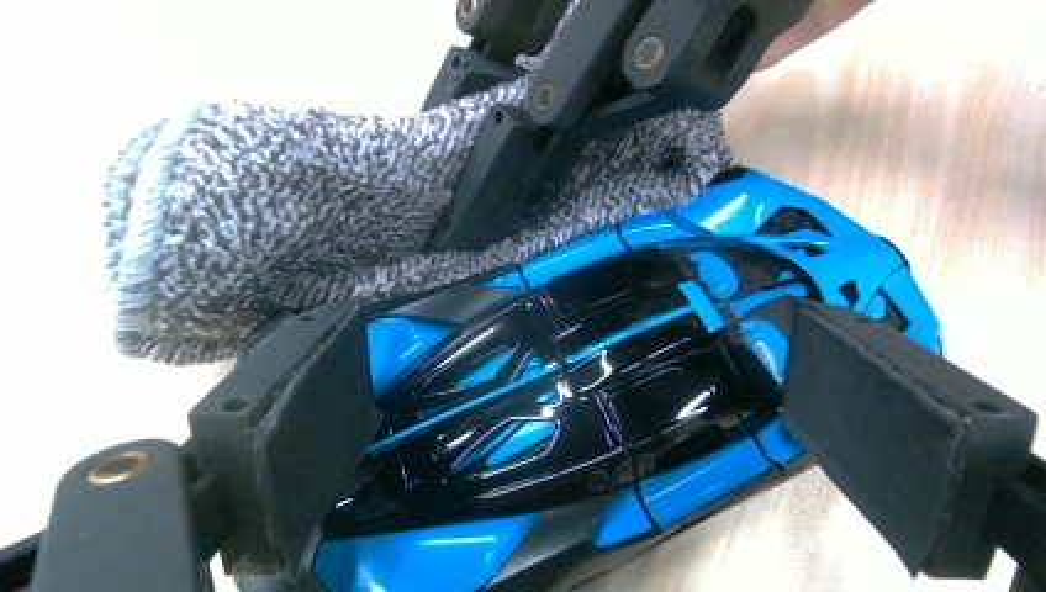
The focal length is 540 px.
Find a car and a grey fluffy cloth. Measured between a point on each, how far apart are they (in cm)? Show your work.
Car: at (578, 373), depth ≈ 9.9 cm
Grey fluffy cloth: at (275, 203), depth ≈ 9.6 cm
Offset across the image ≈ 6.3 cm
Depth offset = 9.9 − 9.6 = 0.3 cm
Total distance = √(offset across the image² + depth offset²) = √(6.3² + 0.3²) = 6.3 cm
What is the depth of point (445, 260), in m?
0.121
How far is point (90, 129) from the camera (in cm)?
18.0
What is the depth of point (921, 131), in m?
0.171
